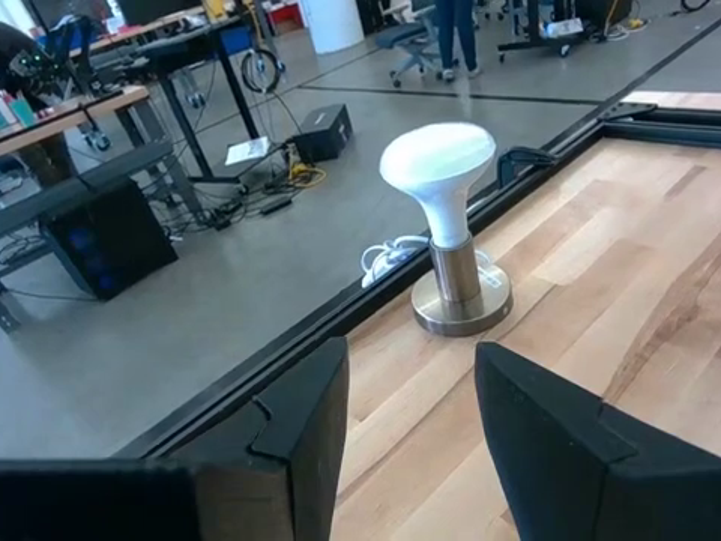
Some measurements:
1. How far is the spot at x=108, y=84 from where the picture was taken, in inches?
108.4in or so.
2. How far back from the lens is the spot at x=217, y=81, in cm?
It's about 498.3cm away.
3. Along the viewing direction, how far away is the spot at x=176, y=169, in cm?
I'd say 282.1cm.
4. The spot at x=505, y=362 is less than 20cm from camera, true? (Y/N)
Y
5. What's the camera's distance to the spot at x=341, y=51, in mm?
Its depth is about 5529mm.
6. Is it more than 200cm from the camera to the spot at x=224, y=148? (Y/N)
Y
